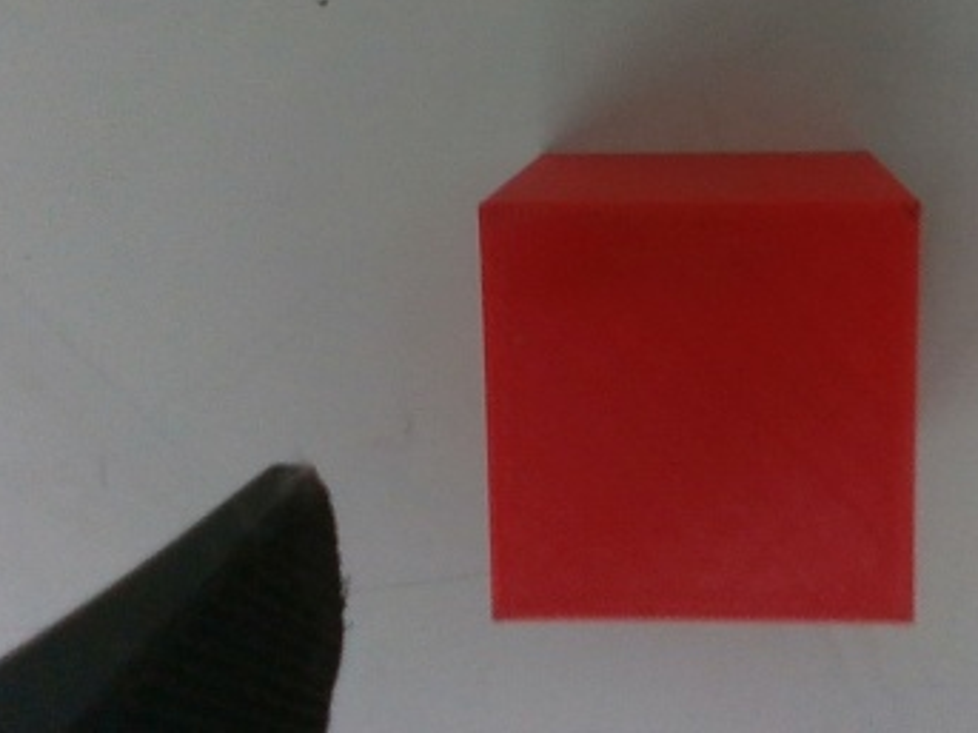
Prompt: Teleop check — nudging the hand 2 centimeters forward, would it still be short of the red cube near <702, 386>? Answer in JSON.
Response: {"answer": true}

